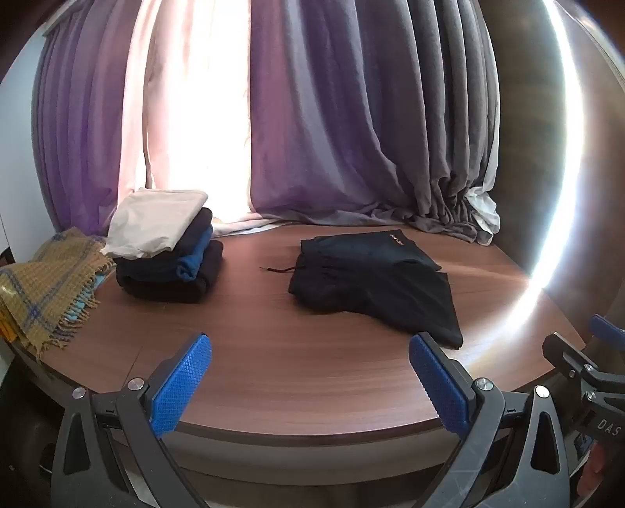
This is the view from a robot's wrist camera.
Does the camera see pixel (466, 290) at a greater distance than pixel (469, 242)?
no
Can you tell if pixel (320, 281) is closer to the camera than pixel (353, 243)?
yes
Is pixel (430, 116) at less than 300 millimeters from the camera?
no
What's the depth to pixel (381, 142) in mm?
624 millimeters
Pixel (224, 66) is how far from the camera in mm?
470 millimeters
How much is the distance from pixel (466, 290) to pixel (469, 242) in mm?
294 millimeters
